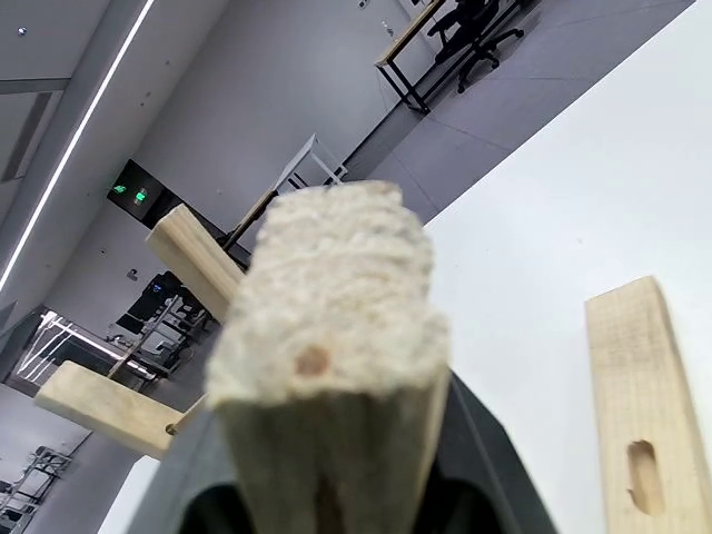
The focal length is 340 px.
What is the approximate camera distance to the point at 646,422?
162 millimetres

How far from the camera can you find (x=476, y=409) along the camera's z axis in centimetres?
7.1

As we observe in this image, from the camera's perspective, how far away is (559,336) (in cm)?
23.8

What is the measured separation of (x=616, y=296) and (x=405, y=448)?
0.722 feet

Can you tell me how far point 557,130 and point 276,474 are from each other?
0.462m

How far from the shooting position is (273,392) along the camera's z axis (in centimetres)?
4.8

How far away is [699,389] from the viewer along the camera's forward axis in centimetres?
16.2

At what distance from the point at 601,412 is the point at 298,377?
0.649 ft

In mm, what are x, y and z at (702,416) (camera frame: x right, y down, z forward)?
(166, 57, 156)

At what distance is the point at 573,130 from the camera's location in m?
0.361

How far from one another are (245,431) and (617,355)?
215 millimetres

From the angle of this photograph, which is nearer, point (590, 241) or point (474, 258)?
point (590, 241)

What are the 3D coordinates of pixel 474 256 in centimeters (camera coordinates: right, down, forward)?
(13.3, -4.2, 36.3)

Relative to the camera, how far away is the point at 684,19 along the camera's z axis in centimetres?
32.3

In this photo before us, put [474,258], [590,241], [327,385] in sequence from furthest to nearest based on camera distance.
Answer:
[474,258] → [590,241] → [327,385]

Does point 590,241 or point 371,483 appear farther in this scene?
point 590,241

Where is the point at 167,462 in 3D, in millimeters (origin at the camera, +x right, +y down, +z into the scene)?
(-36, 33, 66)

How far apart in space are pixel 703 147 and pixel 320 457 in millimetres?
346

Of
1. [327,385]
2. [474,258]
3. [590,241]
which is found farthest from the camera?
[474,258]

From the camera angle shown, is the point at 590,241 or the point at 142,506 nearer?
the point at 142,506

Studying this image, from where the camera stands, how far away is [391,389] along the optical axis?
48 millimetres

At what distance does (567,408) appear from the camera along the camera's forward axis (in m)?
0.205

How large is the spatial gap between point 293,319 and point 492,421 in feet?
0.152
